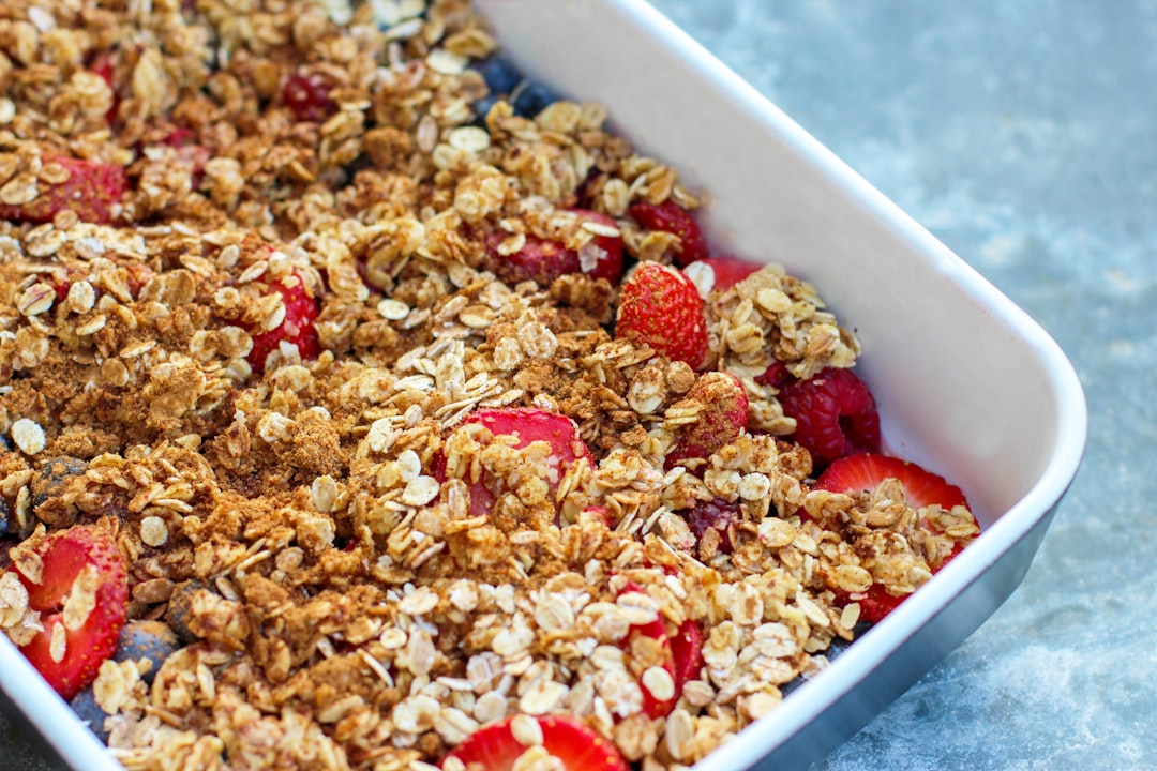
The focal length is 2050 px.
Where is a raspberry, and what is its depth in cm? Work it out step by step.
Pixel: (832, 413)
Edges: (790, 381), (878, 450)
Apparent size = √((878 - 790)² + (450 - 381)²) = 112 px
Actual size ≈ 2.2 cm
Depth = focal length · actual size / apparent size = 2050 · 2.2 / 112 = 40.3 cm
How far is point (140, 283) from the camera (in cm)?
39.4
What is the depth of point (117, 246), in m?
0.401
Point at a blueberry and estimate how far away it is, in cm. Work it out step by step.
Pixel: (54, 489)
Edges: (47, 524), (63, 455)
Apparent size = √((63 - 47)² + (524 - 455)²) = 71 px
Actual size ≈ 1.3 cm
Depth = focal length · actual size / apparent size = 2050 · 1.3 / 71 = 37.5 cm
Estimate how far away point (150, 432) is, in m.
0.383
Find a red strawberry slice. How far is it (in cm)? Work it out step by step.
Pixel: (76, 581)
Edges: (65, 697), (86, 526)
Apparent size = √((86 - 65)² + (697 - 526)²) = 172 px
Actual size ≈ 2.9 cm
Depth = focal length · actual size / apparent size = 2050 · 2.9 / 172 = 34.6 cm
